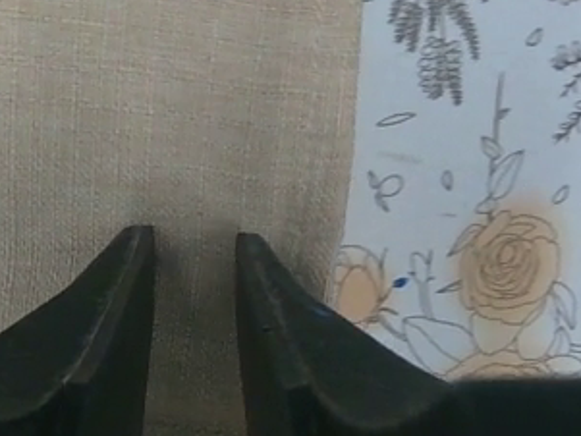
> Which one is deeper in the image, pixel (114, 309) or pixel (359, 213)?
pixel (359, 213)
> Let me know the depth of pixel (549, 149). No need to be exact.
18 cm
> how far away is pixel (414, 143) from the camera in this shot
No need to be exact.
17 cm
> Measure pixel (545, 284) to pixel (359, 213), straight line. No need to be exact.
5 cm
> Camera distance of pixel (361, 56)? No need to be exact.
16 cm
